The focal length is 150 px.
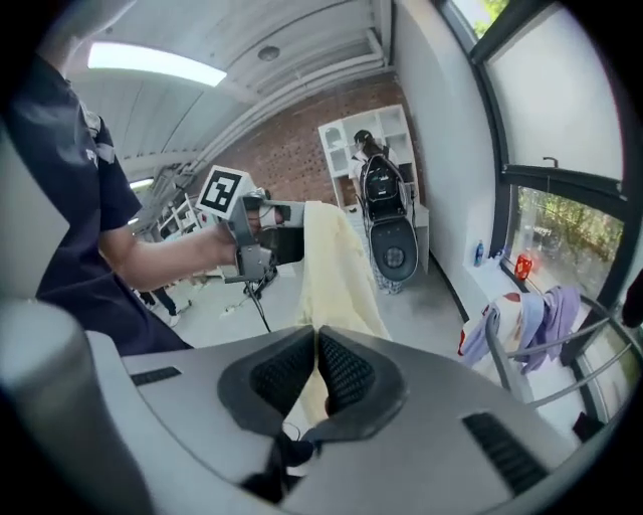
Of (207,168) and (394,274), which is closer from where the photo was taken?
(394,274)

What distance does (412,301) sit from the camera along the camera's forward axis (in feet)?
4.27

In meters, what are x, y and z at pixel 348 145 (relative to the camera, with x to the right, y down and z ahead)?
(0.367, -1.311, 1.591)

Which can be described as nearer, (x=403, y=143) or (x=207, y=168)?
(x=403, y=143)

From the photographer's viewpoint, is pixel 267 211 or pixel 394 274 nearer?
pixel 267 211

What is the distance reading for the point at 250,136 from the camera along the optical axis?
7.012ft

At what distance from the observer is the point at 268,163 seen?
2.29 metres

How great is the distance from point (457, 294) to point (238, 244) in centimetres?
163.3

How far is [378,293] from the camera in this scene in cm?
156.2

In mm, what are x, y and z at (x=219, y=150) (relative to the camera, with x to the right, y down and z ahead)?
(-1822, -1919, 2203)

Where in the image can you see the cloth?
[337,267]

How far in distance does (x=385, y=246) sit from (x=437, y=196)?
991mm

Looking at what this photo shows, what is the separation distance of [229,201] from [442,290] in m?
1.82

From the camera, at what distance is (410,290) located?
4.729ft

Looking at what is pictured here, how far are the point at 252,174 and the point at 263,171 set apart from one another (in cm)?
26.9

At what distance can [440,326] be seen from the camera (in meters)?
0.96

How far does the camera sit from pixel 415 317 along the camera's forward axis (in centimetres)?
113.5

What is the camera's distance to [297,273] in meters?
2.47
